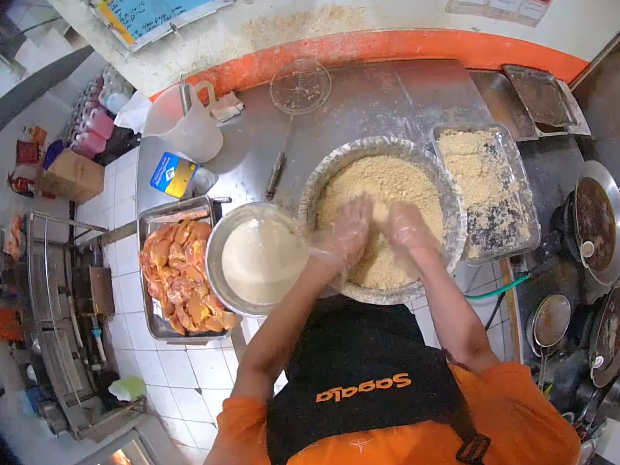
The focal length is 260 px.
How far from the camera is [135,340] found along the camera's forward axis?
1546mm

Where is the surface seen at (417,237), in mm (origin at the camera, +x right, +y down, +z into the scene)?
(183, 8, 410)

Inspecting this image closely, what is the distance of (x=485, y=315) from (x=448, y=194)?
1157mm

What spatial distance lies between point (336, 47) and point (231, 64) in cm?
30.4

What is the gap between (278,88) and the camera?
25.84 inches

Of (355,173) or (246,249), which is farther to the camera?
(246,249)

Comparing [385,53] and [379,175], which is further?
[385,53]

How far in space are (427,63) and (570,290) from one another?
38.98 inches

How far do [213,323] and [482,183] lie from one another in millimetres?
784

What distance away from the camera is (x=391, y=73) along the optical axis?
659 millimetres

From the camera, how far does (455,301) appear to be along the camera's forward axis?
34.6cm

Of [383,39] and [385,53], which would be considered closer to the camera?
[383,39]

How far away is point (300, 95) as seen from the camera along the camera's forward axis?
66.5 centimetres

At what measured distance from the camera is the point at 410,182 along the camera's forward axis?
1.806 feet

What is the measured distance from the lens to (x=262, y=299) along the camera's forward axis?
572 mm

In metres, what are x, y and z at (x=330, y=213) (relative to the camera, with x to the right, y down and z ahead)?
(0.043, -0.040, 0.537)

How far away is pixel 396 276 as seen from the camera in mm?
511

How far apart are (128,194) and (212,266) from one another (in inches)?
72.08

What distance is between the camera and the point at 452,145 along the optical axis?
58.2 cm

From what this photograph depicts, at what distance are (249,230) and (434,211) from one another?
1.486ft

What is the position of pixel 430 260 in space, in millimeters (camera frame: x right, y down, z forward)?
(196, 47, 382)
